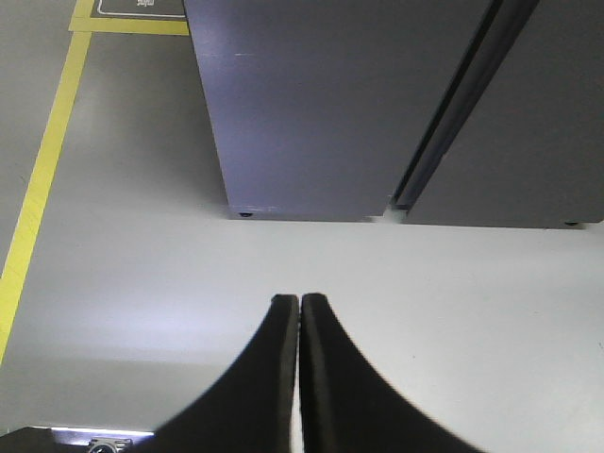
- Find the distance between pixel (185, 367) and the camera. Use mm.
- 988mm.
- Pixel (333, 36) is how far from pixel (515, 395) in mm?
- 822mm.
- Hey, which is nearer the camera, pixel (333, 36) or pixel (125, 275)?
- Pixel (333, 36).
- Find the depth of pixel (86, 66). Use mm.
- 1313mm.
